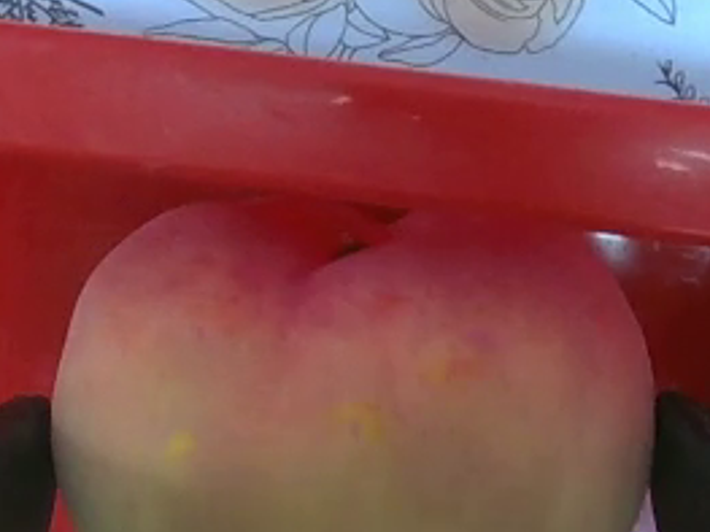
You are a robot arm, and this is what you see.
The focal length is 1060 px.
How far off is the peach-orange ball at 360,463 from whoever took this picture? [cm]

The depth is 11.6 centimetres.

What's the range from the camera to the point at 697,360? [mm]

The camera is 179 millimetres from the point at 697,360.

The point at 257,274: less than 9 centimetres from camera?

No

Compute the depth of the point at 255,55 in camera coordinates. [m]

It's about 0.105 metres away.

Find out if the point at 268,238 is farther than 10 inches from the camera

No

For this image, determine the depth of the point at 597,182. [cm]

I'd estimate 10.3 centimetres.

